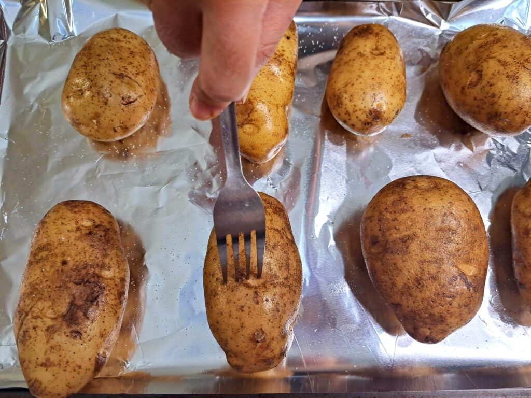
1. Let me know the depth of the metal fork at <238, 204>. Give it in meters. No need to be exact. Format: JSON
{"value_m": 0.32}
2. Let me know the depth of the potato at <256, 299>. Give it in meters. No need to be exact. Format: JSON
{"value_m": 0.32}
3. Let me know the depth of pixel <34, 94>. Give it in meters. No need to be exact. Format: JSON
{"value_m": 0.40}
4. Let me know the depth of pixel <511, 279>. Give it in meters. No need to be exact. Format: JSON
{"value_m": 0.38}
